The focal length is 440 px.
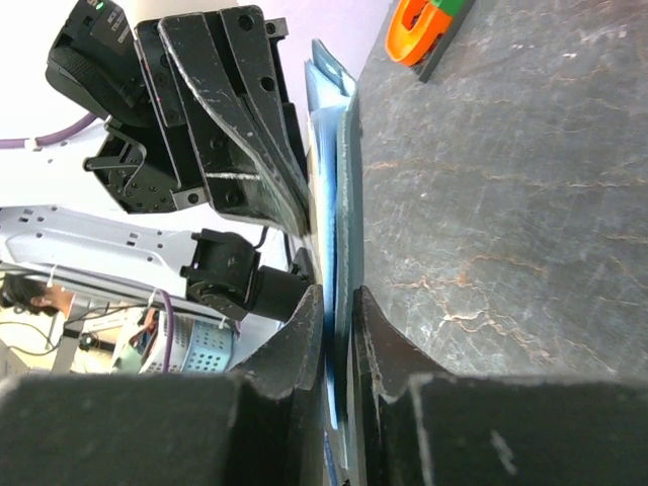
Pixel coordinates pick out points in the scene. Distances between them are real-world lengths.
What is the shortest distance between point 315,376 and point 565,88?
0.25 meters

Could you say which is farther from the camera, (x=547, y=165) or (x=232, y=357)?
(x=232, y=357)

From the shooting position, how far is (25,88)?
0.67 meters

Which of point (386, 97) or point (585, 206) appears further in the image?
point (386, 97)

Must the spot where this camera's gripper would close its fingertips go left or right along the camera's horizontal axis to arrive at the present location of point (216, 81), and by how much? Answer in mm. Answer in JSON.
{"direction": "left", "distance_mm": 57}

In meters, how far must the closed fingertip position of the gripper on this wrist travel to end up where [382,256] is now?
0.26

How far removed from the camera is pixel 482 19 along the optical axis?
37.0 centimetres

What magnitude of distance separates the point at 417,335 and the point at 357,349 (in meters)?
0.23

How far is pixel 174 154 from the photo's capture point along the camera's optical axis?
0.25 meters

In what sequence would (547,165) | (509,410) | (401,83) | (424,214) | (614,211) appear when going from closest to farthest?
1. (509,410)
2. (614,211)
3. (547,165)
4. (424,214)
5. (401,83)

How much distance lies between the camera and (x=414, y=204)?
38.2 cm

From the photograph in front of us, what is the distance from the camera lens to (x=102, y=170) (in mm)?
343

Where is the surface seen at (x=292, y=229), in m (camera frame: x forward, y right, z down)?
(0.193, -0.014, -0.006)

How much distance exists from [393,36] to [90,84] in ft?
1.09

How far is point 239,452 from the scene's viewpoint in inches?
1.53

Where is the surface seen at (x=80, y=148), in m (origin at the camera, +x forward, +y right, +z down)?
(0.358, -0.195, -0.076)

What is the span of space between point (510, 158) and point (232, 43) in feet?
0.60

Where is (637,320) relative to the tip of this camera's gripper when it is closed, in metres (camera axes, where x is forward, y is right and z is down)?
(0.022, 0.123, 0.015)

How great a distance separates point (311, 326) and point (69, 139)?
0.35m

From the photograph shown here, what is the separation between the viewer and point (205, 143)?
23.1 centimetres

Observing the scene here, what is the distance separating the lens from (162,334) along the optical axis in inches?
32.67

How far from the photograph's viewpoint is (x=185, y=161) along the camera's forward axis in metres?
0.25

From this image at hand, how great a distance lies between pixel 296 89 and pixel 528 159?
553 millimetres

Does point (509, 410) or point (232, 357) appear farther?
point (232, 357)

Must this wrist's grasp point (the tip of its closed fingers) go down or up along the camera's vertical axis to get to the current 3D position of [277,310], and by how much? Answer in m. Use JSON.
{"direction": "down", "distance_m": 0.065}

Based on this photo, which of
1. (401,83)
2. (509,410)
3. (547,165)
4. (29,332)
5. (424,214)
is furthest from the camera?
(29,332)

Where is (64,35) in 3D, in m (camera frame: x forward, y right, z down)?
(0.274, -0.159, -0.127)
